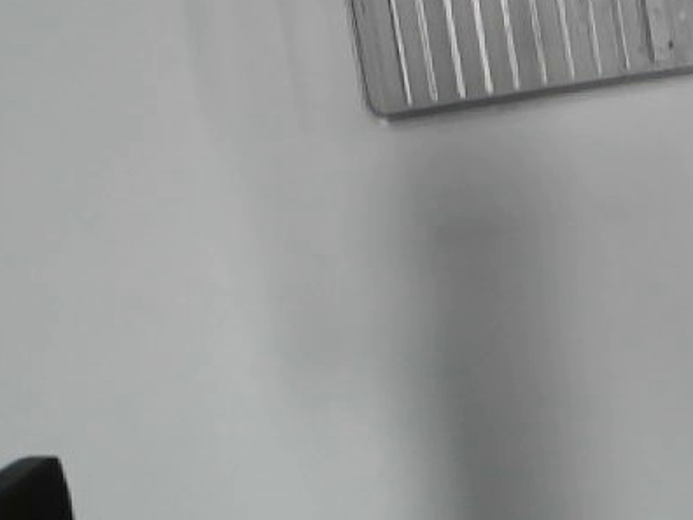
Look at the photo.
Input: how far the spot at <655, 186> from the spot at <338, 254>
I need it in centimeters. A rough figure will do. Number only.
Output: 13
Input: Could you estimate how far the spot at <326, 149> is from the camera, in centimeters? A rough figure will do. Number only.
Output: 34
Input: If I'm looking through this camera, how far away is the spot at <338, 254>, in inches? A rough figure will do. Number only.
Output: 14
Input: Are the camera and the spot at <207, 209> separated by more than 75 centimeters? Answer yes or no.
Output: no
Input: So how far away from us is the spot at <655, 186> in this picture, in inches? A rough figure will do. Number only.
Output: 13
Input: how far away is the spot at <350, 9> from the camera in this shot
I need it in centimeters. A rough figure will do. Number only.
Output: 34
